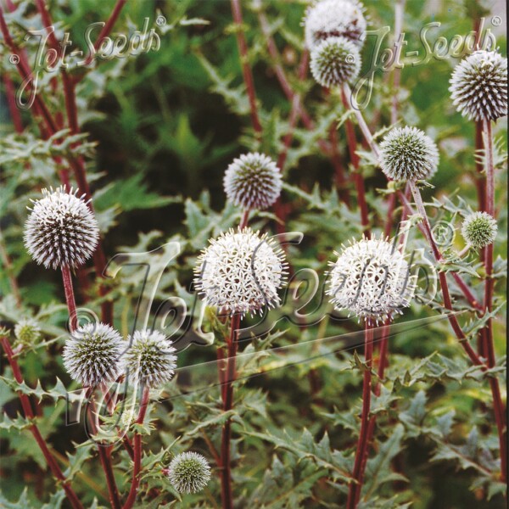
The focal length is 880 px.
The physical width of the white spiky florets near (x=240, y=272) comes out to 4.8 cm.
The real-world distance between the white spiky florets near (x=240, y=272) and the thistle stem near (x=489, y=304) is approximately 14.9 cm.
